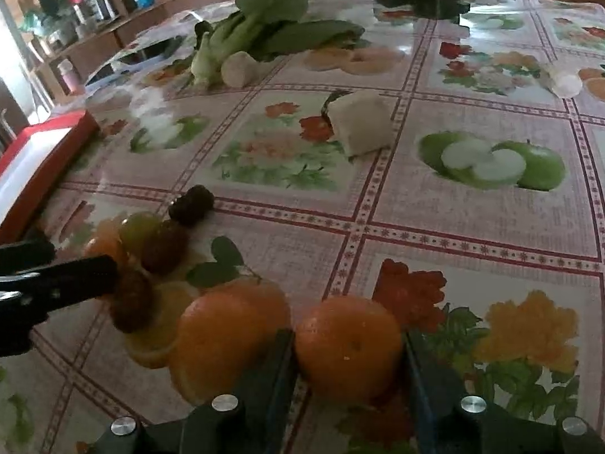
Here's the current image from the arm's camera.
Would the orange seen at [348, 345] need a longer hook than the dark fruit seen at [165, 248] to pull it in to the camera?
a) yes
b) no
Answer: b
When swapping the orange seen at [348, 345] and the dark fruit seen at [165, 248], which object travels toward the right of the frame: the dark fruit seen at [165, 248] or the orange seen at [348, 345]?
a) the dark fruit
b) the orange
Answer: a
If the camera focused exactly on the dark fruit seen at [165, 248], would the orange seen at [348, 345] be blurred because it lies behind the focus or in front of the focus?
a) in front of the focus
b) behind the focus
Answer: a
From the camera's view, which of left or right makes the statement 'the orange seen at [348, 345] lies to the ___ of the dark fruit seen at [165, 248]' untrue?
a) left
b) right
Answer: a
